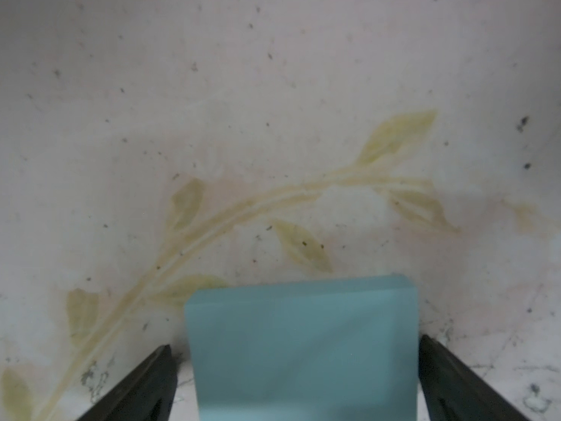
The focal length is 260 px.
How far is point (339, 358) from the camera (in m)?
0.086
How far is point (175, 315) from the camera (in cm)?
9.5
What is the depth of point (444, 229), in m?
0.091
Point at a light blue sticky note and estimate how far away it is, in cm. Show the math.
Pixel: (305, 353)
Edge pixels: (192, 359), (417, 359)
Span in the image = 417 − 192 = 225 px
Actual span ≈ 7.6 cm
Distance = focal length × actual span / span in the image = 260 × 7.6 / 225 = 8.8 cm
